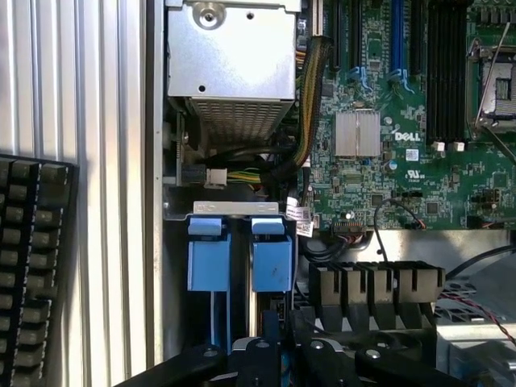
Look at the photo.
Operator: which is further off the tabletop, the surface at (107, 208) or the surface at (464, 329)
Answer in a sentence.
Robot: The surface at (464, 329) is higher.
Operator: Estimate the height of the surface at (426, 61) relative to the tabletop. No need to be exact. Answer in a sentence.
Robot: Its height is 3 cm.
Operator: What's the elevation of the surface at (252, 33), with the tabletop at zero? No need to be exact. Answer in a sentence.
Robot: It's 17 cm up.
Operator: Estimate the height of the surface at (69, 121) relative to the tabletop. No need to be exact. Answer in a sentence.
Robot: Its height is 0 cm.
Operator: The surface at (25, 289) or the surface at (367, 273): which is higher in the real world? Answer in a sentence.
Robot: It's the surface at (367, 273).
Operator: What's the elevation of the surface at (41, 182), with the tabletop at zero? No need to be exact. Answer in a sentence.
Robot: It's 3 cm up.
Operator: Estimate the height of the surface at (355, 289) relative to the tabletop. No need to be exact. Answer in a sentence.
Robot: It's 11 cm up.
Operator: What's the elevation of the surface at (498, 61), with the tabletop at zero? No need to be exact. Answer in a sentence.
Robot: Its height is 4 cm.
